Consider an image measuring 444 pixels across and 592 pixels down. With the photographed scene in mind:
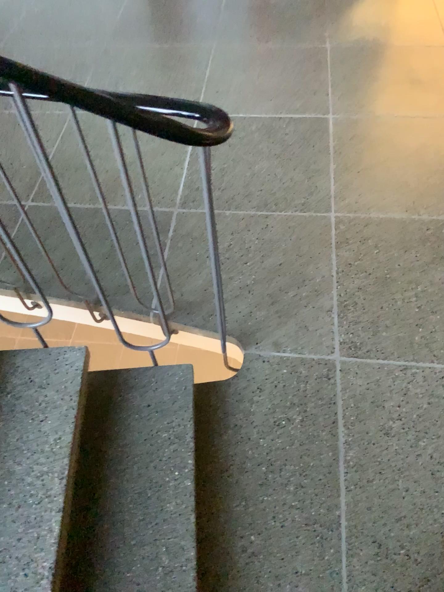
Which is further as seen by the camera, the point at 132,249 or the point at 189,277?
the point at 189,277

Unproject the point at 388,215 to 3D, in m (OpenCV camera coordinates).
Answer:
(0.70, -0.31, 2.06)

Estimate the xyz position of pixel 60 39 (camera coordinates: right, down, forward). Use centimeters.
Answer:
(-102, -159, 310)

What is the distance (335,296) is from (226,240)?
503 millimetres

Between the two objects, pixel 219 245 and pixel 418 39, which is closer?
pixel 219 245

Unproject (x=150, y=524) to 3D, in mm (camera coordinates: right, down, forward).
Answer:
(-181, 601, 1255)

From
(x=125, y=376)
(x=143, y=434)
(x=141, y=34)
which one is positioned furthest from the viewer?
(x=141, y=34)

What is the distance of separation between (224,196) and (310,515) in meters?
1.35

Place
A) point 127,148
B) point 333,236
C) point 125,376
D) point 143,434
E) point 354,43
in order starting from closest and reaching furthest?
point 143,434
point 125,376
point 127,148
point 333,236
point 354,43

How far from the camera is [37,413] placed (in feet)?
4.22

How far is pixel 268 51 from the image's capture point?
2.91 m

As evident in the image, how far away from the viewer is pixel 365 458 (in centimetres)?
146

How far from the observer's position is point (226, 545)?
1.34 m

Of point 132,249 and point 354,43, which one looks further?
point 354,43

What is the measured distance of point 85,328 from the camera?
4.92 ft

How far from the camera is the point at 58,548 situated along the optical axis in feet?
4.01

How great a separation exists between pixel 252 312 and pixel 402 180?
970mm

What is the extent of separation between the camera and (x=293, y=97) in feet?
8.55

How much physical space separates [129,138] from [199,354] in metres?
0.85

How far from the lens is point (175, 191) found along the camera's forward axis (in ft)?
7.23

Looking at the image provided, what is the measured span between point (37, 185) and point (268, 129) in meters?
1.16

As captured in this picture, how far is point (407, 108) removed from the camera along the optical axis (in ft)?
8.17

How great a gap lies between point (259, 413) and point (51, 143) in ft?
4.29
